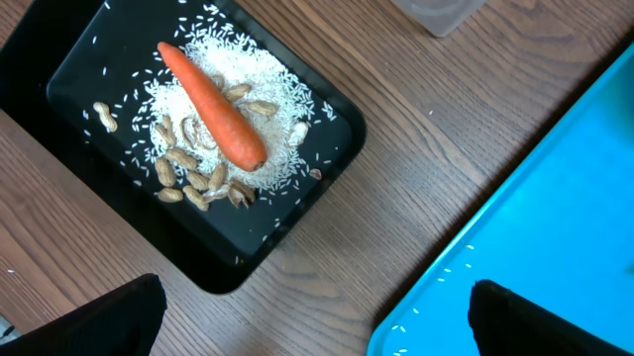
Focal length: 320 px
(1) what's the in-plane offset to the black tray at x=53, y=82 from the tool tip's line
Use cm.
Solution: Left: 23.9 cm; up: 2.4 cm.
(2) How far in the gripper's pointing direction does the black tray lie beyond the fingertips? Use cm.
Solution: 22.6 cm.
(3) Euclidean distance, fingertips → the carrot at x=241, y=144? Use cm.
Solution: 16.4 cm.
